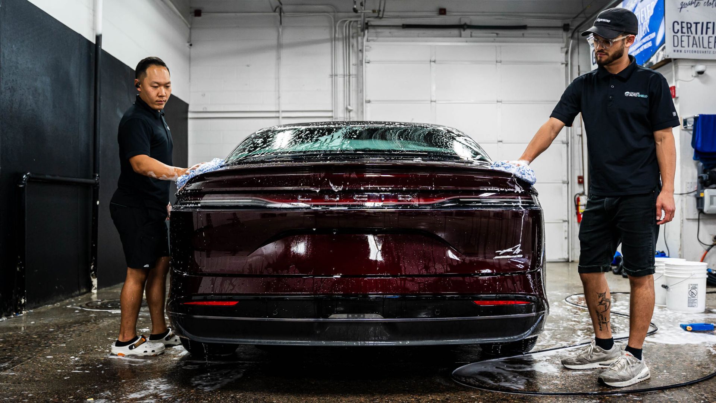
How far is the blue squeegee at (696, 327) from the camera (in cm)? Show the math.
Edge pixels: (680, 327), (714, 327)
Actual size ≈ 22.7 cm
Size in the image = 714 - 680 = 34 px
Focal length ≈ 520 px
Depth = focal length * actual size / size in the image = 520 * 22.7 / 34 = 347.2 cm
